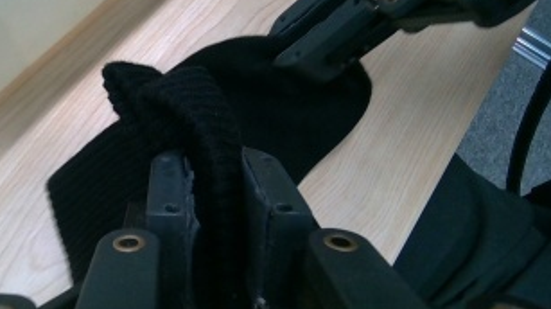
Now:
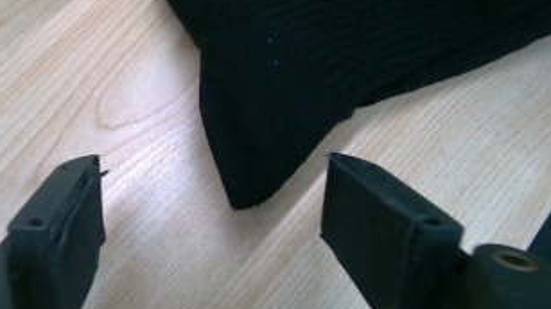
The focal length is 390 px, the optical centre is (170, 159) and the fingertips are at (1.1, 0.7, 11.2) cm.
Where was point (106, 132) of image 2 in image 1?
[39, 272]
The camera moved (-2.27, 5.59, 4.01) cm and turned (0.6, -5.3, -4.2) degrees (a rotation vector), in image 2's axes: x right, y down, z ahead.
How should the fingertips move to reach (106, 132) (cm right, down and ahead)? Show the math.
Same point in image 1: (39, 272)
Lens distortion: small
Without the rotation = (39, 272) rotated by (-0.6, 5.3, 4.2) degrees = (70, 265)
Shift in y = 265 - 132 = 133 px
Pixels from centre = 265 - 159 = 106 px
Depth = (focal length · move down - pixels from centre · move ahead) / shift = (390 · 5.59 - 106 · 4.01) / 133 = (2180.1 - 425.06) / 133 = 1755.04 / 133 = 13.2 cm
Right of the camera = (x - centre x) · depth / focal length = (106 - 170) · 13.2 / 390 = -2.2 cm
Down from the camera = (y - centre y) · depth / focal length = (132 - 159) · 13.2 / 390 = -0.9 cm
From the fingertips = (right, down, depth) - fingertips = (-2.2, -0.9, 13.2) - (1.1, 0.7, 11.2) = (-3.3, -1.6, 2.0) cm
Would closing now pinch that exact spot? no
